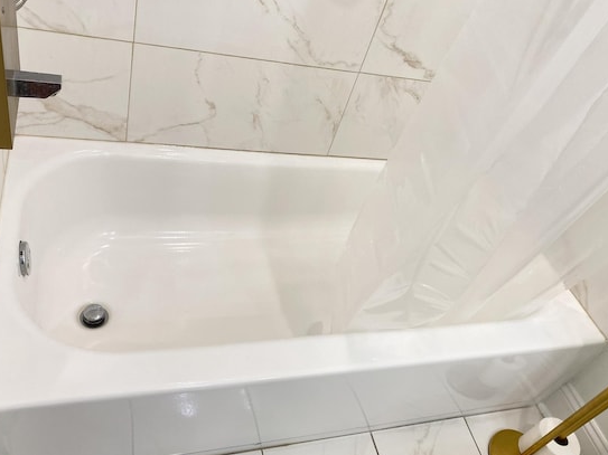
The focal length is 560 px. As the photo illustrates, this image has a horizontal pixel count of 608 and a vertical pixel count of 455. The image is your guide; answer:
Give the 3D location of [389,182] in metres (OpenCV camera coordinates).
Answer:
(0.18, -0.10, 1.18)

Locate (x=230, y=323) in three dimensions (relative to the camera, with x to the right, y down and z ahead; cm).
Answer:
(-21, 27, 158)

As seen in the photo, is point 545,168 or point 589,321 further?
point 589,321

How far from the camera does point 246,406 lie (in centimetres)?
119

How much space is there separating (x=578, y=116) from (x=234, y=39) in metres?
0.82

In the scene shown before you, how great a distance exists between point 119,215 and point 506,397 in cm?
126

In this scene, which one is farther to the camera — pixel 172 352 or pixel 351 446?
pixel 351 446

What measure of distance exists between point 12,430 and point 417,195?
2.85ft

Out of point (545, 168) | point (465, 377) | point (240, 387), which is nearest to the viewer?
point (545, 168)

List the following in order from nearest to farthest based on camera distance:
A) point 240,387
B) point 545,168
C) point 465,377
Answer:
1. point 545,168
2. point 240,387
3. point 465,377

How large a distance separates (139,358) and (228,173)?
2.24 ft

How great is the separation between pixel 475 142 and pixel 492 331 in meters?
0.58

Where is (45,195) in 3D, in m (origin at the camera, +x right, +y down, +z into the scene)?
(-0.64, -0.08, 1.37)

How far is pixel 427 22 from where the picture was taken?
1.44m

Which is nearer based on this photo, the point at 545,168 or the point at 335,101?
the point at 545,168

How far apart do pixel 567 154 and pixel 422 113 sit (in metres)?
0.27

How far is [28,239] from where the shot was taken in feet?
4.33

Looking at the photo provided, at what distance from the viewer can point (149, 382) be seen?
103 centimetres

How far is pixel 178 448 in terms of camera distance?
1.33 meters

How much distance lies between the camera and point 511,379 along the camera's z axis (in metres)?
1.51

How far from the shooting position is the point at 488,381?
1480 millimetres

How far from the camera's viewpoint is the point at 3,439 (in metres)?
1.01

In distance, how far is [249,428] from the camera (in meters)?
1.33
